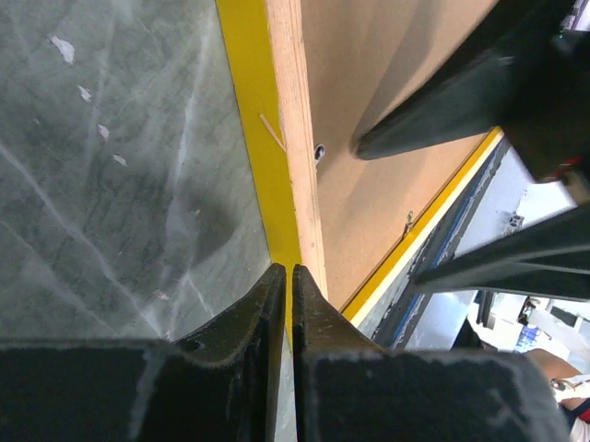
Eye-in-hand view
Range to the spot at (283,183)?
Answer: 14.9 cm.
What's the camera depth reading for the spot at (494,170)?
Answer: 50.2 cm.
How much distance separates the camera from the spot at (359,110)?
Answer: 18.6 cm.
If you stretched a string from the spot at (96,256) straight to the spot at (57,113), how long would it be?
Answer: 4.1 cm.
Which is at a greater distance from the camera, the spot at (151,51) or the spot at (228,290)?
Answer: The spot at (228,290).
